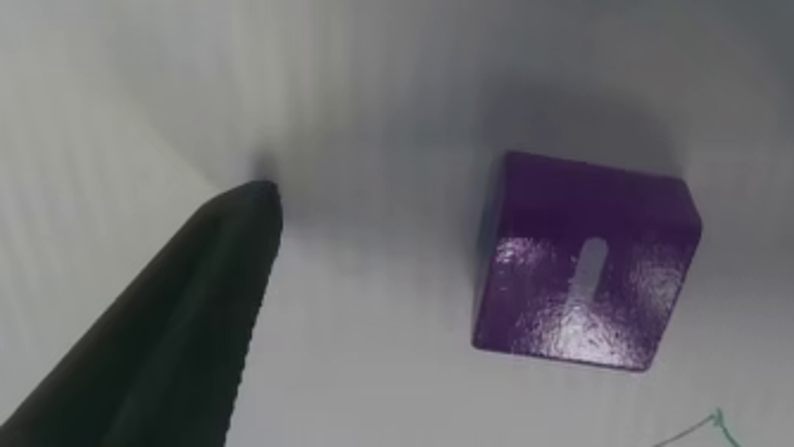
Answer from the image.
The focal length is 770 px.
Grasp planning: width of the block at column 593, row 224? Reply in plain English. 3.0 cm wide.
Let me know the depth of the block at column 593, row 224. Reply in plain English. It's 11.2 cm away.
